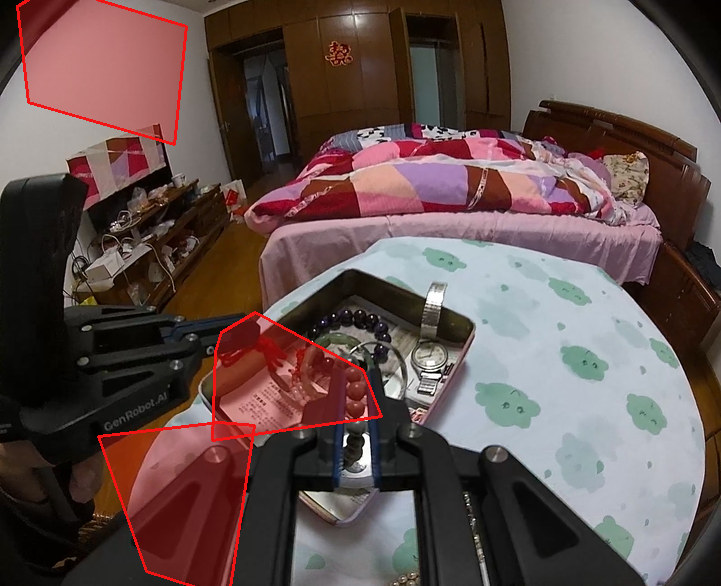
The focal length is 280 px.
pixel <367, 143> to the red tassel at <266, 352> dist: 64.6 in
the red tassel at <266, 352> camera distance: 7.3 in
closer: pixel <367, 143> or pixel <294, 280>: Pixel <294, 280>
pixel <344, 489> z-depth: 6.5 in
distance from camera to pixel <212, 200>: 75.2 in
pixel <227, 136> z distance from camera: 100.9 in
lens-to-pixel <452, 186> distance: 32.2 in
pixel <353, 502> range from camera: 6.2 in
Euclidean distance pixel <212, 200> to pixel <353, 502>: 90.9 in
